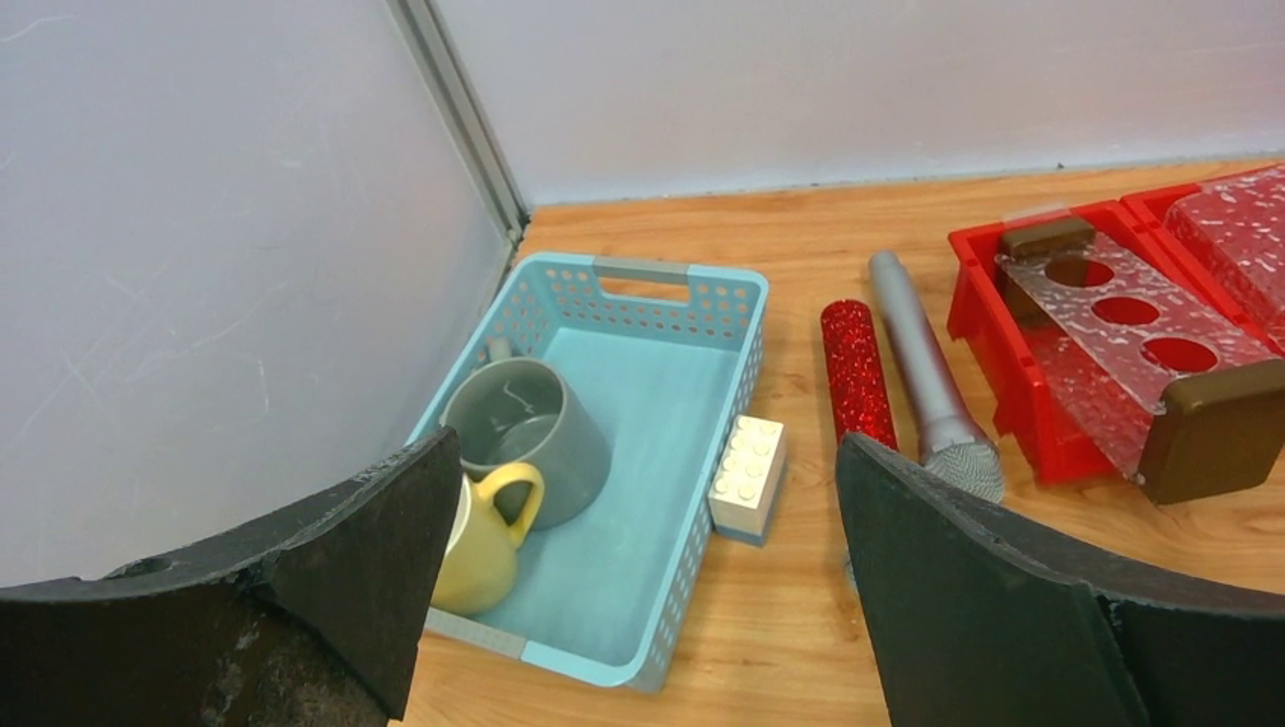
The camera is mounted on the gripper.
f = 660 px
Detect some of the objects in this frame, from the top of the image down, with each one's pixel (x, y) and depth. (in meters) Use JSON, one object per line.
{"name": "red plastic bin", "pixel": [1150, 208], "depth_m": 0.452}
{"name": "light blue plastic basket", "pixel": [664, 356], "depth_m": 0.555}
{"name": "red glitter microphone", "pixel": [855, 371], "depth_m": 0.465}
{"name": "gray mug", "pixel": [512, 408], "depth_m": 0.482}
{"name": "gray microphone", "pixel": [953, 447], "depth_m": 0.404}
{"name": "red plastic bin", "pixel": [1058, 450], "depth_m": 0.393}
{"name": "white toy brick", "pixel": [743, 494], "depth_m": 0.396}
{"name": "yellow mug", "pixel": [479, 565], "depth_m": 0.400}

